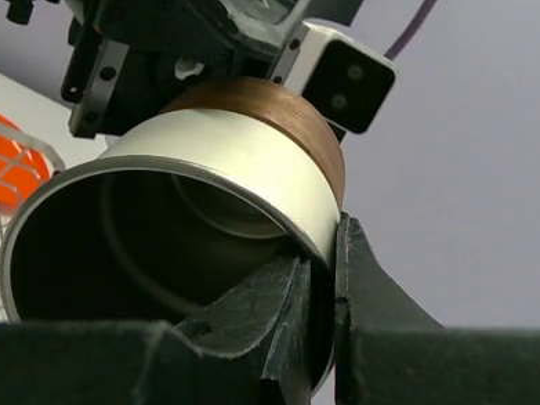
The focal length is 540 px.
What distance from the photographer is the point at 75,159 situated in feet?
2.924

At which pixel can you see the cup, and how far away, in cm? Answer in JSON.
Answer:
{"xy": [240, 158], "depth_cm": 12.2}

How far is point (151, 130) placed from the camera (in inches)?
5.14

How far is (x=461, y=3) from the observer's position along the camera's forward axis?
2.337 feet

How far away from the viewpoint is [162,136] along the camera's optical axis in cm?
12.6

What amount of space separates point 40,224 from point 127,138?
33 mm

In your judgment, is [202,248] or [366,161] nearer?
[202,248]

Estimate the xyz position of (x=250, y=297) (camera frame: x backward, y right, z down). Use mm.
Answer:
(-92, -3, 16)

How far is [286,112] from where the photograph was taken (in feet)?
0.499

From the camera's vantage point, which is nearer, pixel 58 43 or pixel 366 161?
pixel 366 161

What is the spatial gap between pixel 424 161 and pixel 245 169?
2.020 ft

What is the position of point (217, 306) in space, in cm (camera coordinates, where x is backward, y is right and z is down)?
(-8.8, -0.8, 1.6)

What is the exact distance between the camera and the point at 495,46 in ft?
2.215

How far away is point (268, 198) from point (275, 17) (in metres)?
0.080

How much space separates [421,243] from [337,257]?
0.594 meters

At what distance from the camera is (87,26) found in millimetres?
213

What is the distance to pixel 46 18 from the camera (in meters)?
0.853

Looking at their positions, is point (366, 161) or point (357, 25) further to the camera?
point (357, 25)
